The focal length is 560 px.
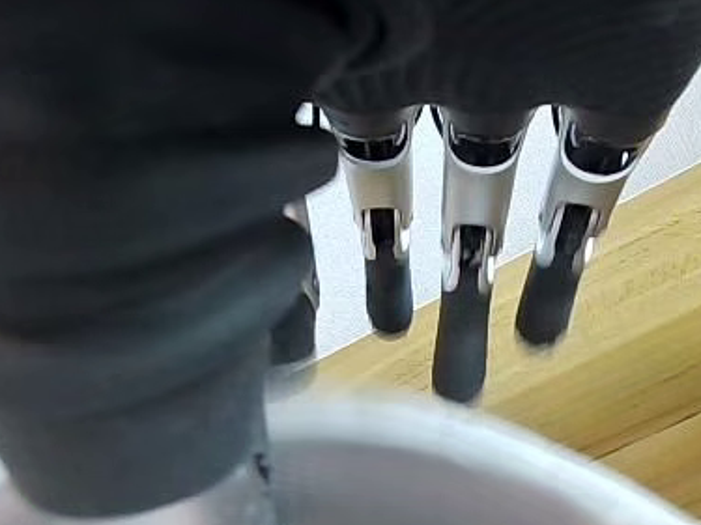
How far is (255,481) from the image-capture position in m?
0.069

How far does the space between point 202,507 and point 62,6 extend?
5.0 cm

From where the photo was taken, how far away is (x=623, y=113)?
0.082m

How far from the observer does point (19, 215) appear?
1.87 inches

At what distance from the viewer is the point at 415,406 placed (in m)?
0.099

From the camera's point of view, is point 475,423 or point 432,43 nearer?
point 432,43

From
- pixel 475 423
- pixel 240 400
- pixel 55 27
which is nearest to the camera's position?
pixel 55 27

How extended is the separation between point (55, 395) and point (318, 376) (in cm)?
15.1

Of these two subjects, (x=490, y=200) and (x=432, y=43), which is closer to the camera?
(x=432, y=43)

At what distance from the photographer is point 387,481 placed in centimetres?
9.9

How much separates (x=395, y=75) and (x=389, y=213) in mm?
57

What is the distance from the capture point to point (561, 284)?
0.466ft

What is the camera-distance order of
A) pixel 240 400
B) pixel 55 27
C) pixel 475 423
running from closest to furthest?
pixel 55 27
pixel 240 400
pixel 475 423

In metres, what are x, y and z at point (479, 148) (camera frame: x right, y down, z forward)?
(0.024, -0.021, 0.104)

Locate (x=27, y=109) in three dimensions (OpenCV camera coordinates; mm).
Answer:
(-23, -11, 44)

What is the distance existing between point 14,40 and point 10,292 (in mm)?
21

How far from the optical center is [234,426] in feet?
0.210

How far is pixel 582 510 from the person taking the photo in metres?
0.105

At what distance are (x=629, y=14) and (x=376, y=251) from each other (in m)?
0.081

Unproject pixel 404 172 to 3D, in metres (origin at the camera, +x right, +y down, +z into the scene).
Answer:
(0.011, -0.018, 0.112)

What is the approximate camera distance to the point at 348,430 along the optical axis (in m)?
0.093
